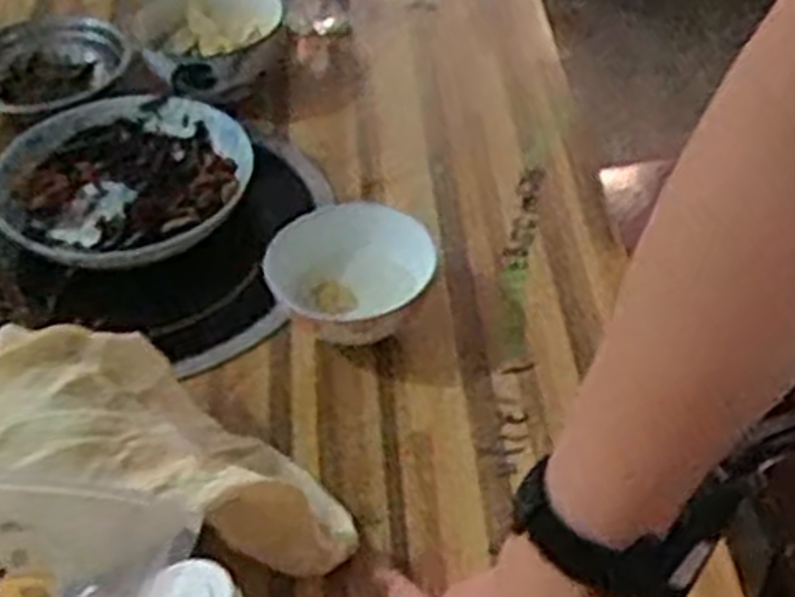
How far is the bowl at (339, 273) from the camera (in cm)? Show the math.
Edges: (261, 265), (438, 265)
Physical size ≈ 12.2 cm
Size in the image = 438 - 261 = 177 px
Focal length ≈ 1140 px
Distance = focal length · physical size / size in the image = 1140 · 12.2 / 177 = 78.6 cm
